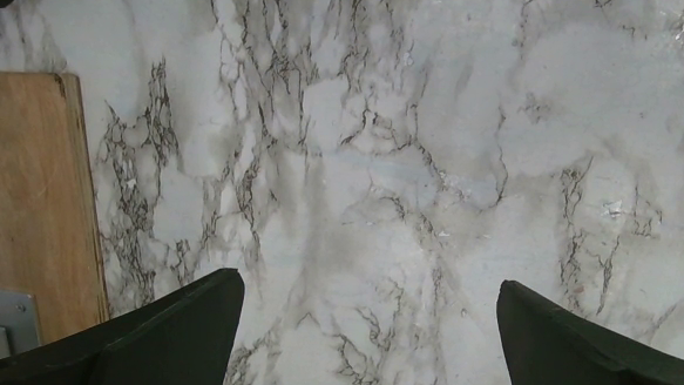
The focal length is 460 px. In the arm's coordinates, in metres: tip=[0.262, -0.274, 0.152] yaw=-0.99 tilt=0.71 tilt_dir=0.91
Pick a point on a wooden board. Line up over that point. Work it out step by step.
Wooden board: pixel (51, 255)
Spot straight below the gripper: (429, 220)
Offset right in the picture ~ -0.292 m
Offset up in the picture ~ -0.037 m
Picture right, in the arm's axes = (cos(yaw), sin(yaw)) = (cos(-0.99), sin(-0.99)) = (0.549, -0.836)
Picture up, in the arm's axes = (-sin(yaw), cos(yaw)) = (0.836, 0.549)
Move = offset right * picture right + offset up * picture up = -0.292 * (0.549, -0.836) + (-0.037) * (0.836, 0.549) = (-0.191, 0.224) m
Target = tip + move = (0.262, -0.274) + (-0.191, 0.224) = (0.071, -0.050) m
Distance to move = sqrt((-0.191)**2 + 0.224**2) = 0.294 m
Lined up before moving (within 0.02 m)? 0.294 >= 0.02, so no
